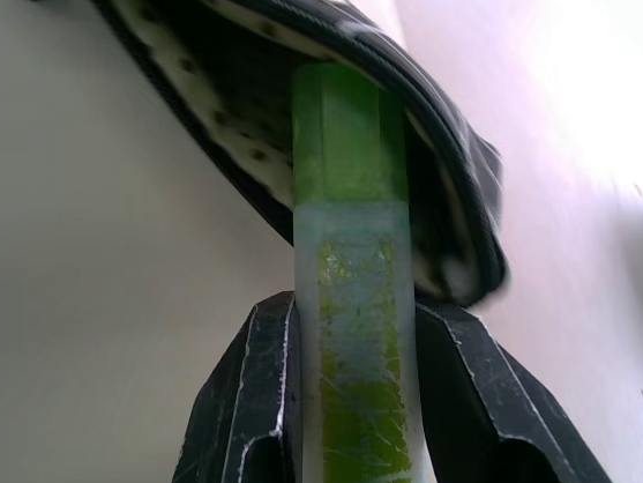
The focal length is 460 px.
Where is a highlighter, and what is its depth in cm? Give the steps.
Location: (351, 327)
Edge pixels: (296, 303), (413, 298)
Size in pixels = sqrt((413 - 296)^2 + (303 - 298)^2) = 117 px
Real size ≈ 2.2 cm
Depth = focal length * real size / size in pixels = 460 * 2.2 / 117 = 8.6 cm
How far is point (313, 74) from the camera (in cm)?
8.8
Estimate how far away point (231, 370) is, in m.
0.069
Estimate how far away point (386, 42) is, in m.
0.078
